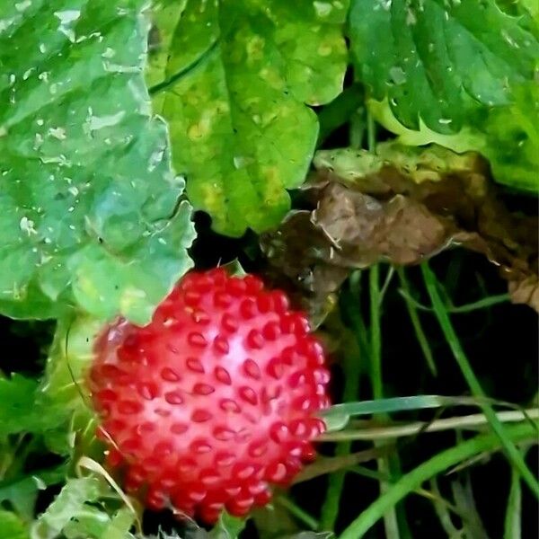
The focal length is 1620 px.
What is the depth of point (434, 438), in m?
0.092
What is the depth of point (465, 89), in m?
0.080
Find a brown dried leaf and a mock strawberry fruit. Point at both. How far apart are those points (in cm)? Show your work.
Brown dried leaf: pixel (398, 221), depth ≈ 8.6 cm
Mock strawberry fruit: pixel (211, 395), depth ≈ 7.6 cm
Gap across the image ≈ 1.3 cm
Depth gap = 8.6 - 7.6 = 1.0 cm
Distance = √(gap across the image² + depth gap²) = √(1.3² + 1.0²) = 1.6 cm
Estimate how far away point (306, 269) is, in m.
0.086
